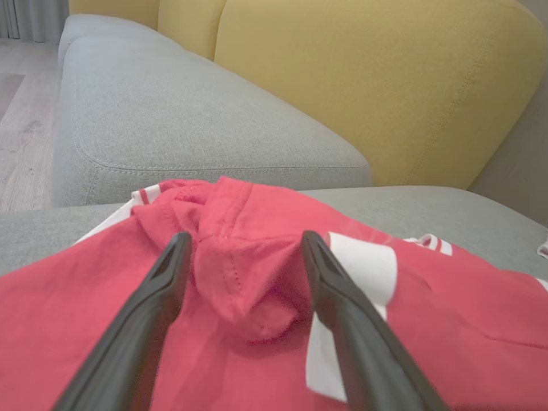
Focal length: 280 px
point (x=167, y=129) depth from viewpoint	397 millimeters
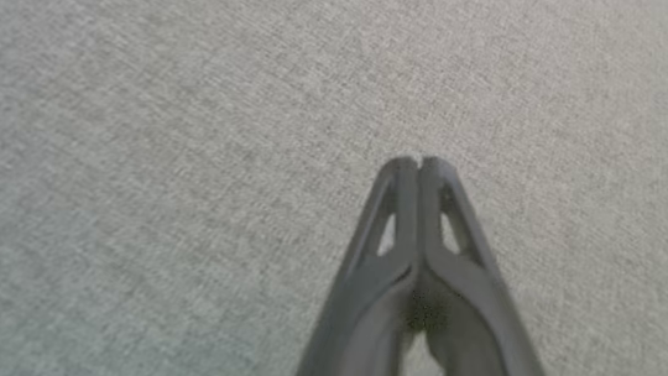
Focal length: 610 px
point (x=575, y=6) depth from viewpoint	249 millimeters
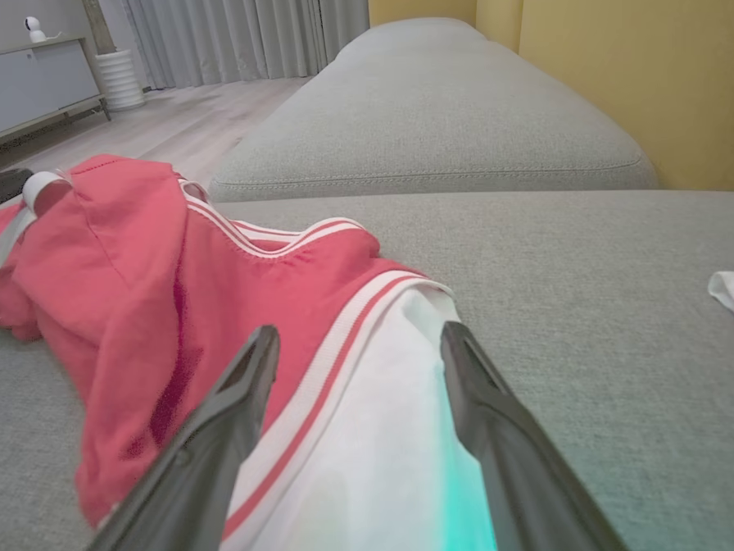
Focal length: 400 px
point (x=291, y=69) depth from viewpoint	3348 millimeters
